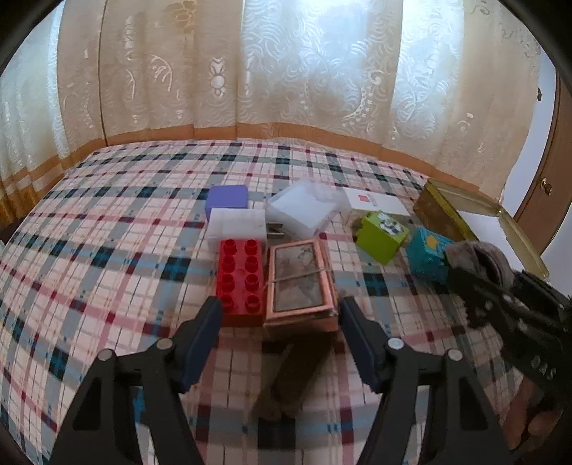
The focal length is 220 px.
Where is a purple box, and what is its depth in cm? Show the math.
Pixel: (227, 199)
Endpoints: (205, 203), (248, 200)
Size in the image = sqrt((248 - 205)**2 + (203 - 200)**2) = 43 px
Real size ~ 4.1 cm
Distance from the camera = focal length * real size / size in the image = 220 * 4.1 / 43 = 21.0 cm
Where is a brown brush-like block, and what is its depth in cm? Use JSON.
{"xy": [286, 379], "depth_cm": 10.8}
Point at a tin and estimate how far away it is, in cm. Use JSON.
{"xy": [447, 211], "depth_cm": 20.6}
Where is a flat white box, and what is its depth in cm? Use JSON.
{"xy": [375, 204], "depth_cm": 22.0}
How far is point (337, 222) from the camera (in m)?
0.228
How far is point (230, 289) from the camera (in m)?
0.132
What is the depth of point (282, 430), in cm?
9.0
